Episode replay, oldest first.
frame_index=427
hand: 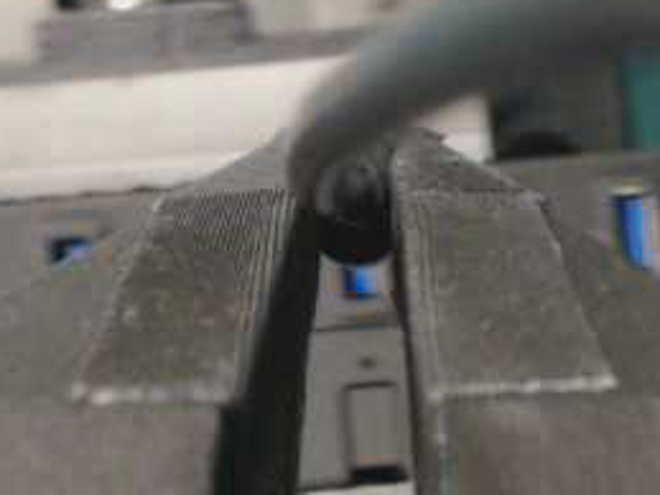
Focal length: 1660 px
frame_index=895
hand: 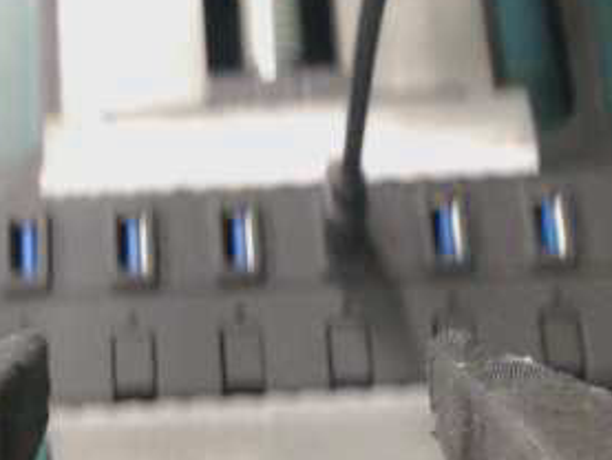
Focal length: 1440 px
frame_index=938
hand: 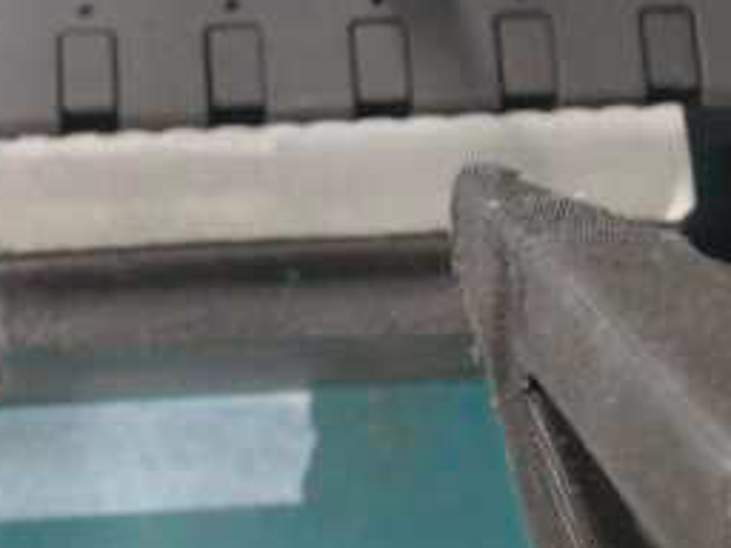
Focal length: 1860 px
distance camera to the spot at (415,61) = 262 millimetres
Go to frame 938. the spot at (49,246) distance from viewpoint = 252 millimetres
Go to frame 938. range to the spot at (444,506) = 306 millimetres
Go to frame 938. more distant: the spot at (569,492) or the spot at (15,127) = the spot at (15,127)
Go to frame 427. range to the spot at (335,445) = 242 millimetres
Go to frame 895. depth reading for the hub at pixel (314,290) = 280 millimetres
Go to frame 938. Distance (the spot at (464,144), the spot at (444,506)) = 72 millimetres
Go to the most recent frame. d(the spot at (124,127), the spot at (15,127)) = 15 millimetres
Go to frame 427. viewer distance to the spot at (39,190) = 244 millimetres
